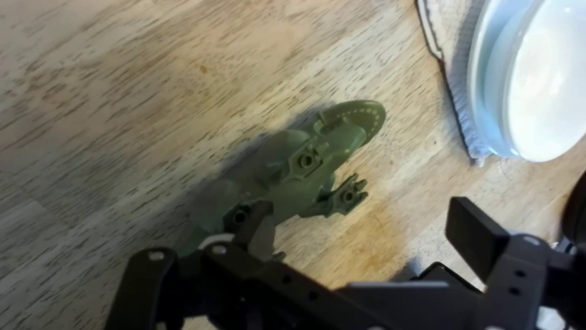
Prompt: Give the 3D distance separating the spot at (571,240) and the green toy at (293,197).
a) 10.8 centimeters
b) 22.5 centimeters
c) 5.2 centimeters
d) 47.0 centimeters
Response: d

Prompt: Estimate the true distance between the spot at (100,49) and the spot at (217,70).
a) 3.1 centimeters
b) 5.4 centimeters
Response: b

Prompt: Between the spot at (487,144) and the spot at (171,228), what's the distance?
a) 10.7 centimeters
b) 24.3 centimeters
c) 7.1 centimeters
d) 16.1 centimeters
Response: b

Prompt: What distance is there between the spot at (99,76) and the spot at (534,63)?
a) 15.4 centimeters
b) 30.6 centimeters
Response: b

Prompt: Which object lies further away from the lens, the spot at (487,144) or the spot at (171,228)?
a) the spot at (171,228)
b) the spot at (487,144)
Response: b

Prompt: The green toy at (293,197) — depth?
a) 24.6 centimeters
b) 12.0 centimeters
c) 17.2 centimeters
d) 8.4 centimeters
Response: c

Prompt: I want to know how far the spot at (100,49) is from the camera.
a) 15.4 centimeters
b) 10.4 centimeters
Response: a

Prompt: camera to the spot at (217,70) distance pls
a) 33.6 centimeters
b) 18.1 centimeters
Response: b

